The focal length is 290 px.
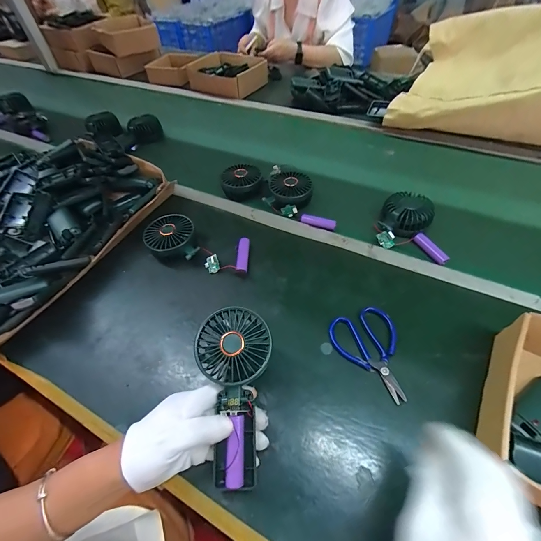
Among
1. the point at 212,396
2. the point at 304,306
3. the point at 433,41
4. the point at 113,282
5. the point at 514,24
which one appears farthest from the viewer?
the point at 433,41

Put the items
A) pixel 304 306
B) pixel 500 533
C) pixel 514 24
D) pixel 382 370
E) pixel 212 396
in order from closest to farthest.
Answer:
pixel 500 533
pixel 212 396
pixel 382 370
pixel 304 306
pixel 514 24

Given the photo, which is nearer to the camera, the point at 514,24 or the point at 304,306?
the point at 304,306

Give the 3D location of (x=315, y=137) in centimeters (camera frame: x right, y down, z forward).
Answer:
(12.3, -36.8, 81.1)

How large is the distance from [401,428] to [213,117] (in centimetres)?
99.4

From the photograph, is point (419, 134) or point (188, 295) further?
point (419, 134)

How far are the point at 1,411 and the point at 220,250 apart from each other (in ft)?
1.578

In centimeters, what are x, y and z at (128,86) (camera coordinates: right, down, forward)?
(-50.9, -66.2, 105.2)

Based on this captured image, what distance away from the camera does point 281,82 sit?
1004 millimetres

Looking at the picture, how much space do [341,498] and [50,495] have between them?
0.293 meters

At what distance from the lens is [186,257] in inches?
19.35

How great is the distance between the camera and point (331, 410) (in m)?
0.364

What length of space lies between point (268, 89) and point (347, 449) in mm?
1071

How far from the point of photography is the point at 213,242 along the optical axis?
535mm

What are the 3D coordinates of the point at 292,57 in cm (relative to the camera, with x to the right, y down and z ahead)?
(8.7, -83.2, 114.3)

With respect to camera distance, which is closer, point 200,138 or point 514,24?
point 514,24

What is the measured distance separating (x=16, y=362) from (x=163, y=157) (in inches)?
24.16

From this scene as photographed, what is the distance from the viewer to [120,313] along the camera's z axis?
0.470 m

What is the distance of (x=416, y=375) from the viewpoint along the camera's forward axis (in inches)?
14.54

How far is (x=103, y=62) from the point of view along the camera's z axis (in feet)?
3.622

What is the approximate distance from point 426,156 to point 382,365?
0.502 m

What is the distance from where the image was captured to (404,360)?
15.03 inches

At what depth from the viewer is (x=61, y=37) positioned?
1.075 metres
